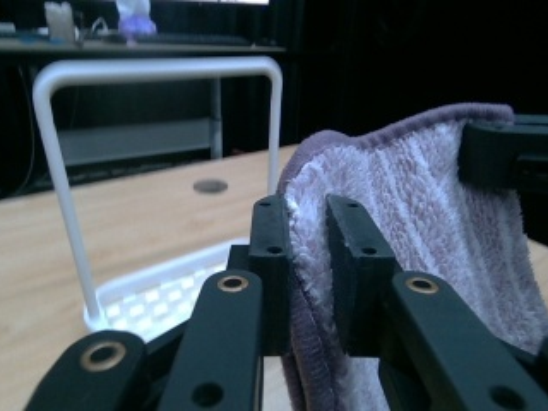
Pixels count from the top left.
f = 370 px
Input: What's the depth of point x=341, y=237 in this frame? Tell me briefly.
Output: It's about 8.3 cm away.
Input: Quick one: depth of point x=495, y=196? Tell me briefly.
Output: 14.7 cm, roughly.
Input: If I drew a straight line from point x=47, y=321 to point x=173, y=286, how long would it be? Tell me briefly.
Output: I'd say 10.0 cm.
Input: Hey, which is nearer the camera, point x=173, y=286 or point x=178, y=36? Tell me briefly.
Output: Point x=173, y=286, I think.
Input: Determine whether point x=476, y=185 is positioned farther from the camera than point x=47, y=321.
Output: No
